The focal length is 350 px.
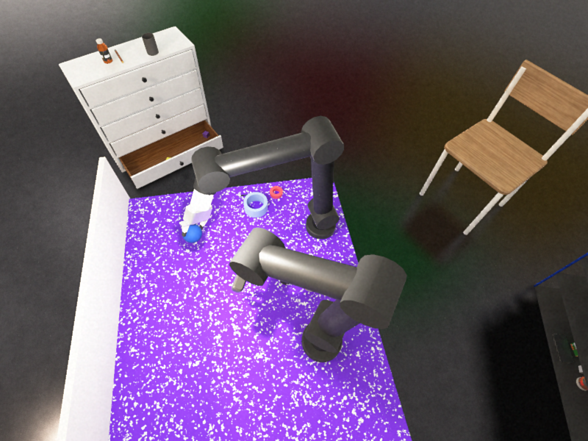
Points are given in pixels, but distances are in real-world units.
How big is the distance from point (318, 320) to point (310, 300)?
0.290m

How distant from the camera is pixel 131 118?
214.9 cm

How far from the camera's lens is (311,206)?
138.5 centimetres

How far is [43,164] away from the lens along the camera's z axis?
241.7 cm

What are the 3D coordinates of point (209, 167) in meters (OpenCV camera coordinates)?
(-0.248, -0.156, 1.028)

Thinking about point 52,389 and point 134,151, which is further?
point 134,151

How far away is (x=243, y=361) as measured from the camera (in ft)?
3.927

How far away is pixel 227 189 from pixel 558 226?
2.175 meters

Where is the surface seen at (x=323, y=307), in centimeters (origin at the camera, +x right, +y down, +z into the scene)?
(9.0, 26.3, 106.2)

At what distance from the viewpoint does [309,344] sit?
1201 millimetres

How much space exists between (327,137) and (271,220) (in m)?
0.599

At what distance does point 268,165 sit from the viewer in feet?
3.452

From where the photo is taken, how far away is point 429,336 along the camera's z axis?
189.4 cm

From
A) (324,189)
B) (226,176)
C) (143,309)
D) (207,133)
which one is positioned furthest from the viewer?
(207,133)

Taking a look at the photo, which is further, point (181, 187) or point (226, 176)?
point (181, 187)

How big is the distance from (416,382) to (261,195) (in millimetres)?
1220

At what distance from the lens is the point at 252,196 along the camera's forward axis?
59.93 inches
